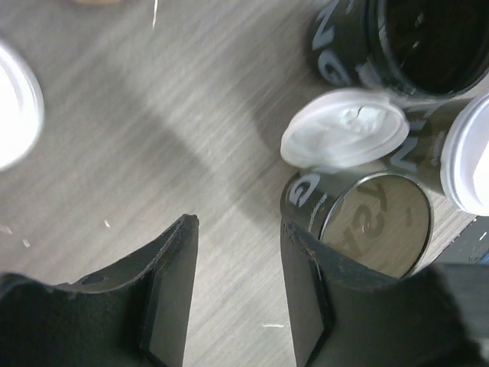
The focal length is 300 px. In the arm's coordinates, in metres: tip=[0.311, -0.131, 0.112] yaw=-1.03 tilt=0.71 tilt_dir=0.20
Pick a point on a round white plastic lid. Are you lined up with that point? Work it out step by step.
Round white plastic lid: at (464, 176)
Spot straight below the gripper: (205, 181)
Error right in the picture ≈ 0.153 m
Error up in the picture ≈ 0.013 m
Picture right, in the arm's axes = (cos(yaw), sin(yaw)) = (cos(-1.03), sin(-1.03)) = (0.515, -0.857)
Picture up, in the arm's axes = (-sin(yaw), cos(yaw)) = (0.857, 0.515)
Move = error right × picture right + error up × picture up = 0.153 × (0.515, -0.857) + 0.013 × (0.857, 0.515) = (0.090, -0.124) m
Goal = tip + move = (0.311, -0.131) + (0.090, -0.124) = (0.401, -0.255) m
Distance to move = √(0.090² + (-0.124)²) = 0.153 m
Lined up (within 0.02 m)? 0.153 ≥ 0.02, so no
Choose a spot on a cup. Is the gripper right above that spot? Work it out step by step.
Cup: at (418, 49)
Spot straight below the gripper: (205, 181)
Error right in the picture ≈ 0.140 m
Error up in the picture ≈ 0.097 m
Picture right, in the arm's axes = (cos(yaw), sin(yaw)) = (cos(-1.03), sin(-1.03)) = (0.515, -0.857)
Picture up, in the arm's axes = (-sin(yaw), cos(yaw)) = (0.857, 0.515)
Move = error right × picture right + error up × picture up = 0.140 × (0.515, -0.857) + 0.097 × (0.857, 0.515) = (0.155, -0.070) m
Goal = tip + move = (0.311, -0.131) + (0.155, -0.070) = (0.466, -0.201) m
Distance to move = √(0.155² + (-0.070)²) = 0.170 m
Lined up (within 0.02 m)? 0.170 ≥ 0.02, so no
